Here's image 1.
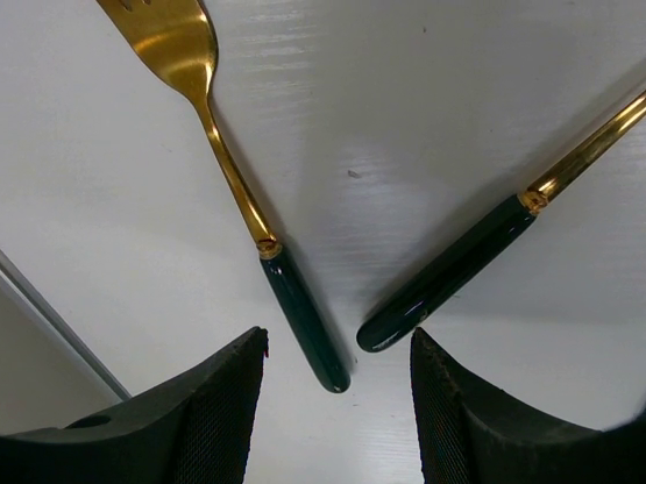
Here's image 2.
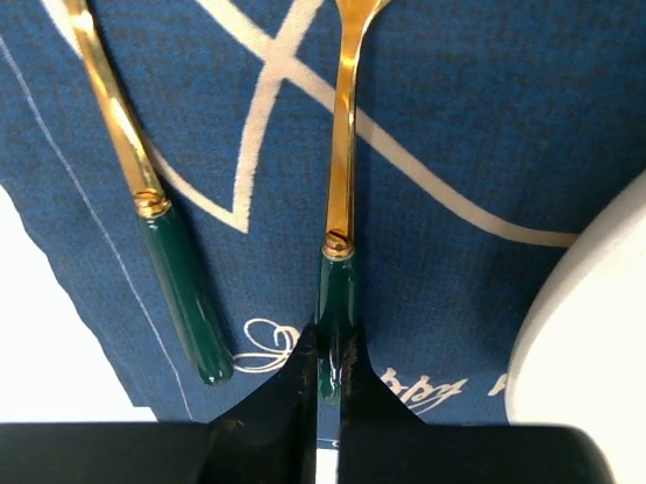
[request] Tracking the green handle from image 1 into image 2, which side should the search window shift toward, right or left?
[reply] Left
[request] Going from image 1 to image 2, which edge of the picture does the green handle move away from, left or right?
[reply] Right
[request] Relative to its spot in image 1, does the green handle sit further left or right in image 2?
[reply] Left
